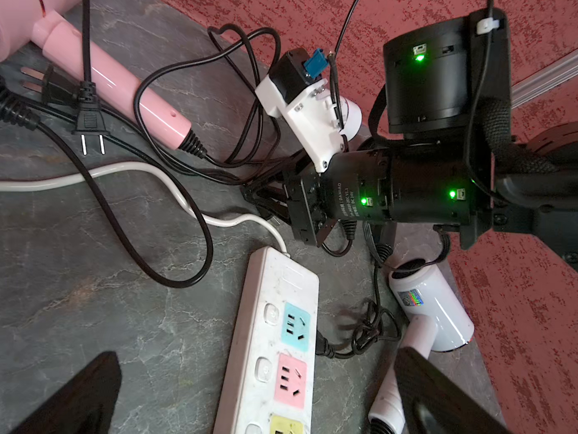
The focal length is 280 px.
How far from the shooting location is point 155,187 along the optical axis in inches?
9.78

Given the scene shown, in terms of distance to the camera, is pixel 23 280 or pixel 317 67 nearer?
pixel 23 280

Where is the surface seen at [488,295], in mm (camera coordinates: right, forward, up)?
(438, 692, -162)

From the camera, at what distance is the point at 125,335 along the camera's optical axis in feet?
0.643

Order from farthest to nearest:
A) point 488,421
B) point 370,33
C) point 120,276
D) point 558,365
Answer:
point 558,365 → point 370,33 → point 120,276 → point 488,421

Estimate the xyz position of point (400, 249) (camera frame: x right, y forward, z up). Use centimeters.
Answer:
(20.1, 55.0, -5.5)

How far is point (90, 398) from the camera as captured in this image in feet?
0.246

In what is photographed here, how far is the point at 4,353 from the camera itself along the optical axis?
14.9cm

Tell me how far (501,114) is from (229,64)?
1.094 feet

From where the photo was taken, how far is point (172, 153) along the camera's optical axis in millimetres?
273

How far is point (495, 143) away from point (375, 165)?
0.072m

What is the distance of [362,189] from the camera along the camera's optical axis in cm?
23.0

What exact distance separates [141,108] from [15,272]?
0.148m

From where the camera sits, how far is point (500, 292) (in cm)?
67.8

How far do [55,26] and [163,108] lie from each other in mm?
93

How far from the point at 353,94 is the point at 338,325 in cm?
43.7

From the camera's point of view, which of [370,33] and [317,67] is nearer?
[317,67]

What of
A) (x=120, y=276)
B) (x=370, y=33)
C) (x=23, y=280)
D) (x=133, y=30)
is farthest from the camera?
(x=370, y=33)

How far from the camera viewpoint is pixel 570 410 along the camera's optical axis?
0.588 meters

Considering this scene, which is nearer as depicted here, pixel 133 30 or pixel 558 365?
pixel 133 30

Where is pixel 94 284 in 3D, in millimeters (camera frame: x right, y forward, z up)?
(-142, 192, -46)

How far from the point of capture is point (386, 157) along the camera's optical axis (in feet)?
0.739

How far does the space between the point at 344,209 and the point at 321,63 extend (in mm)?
111
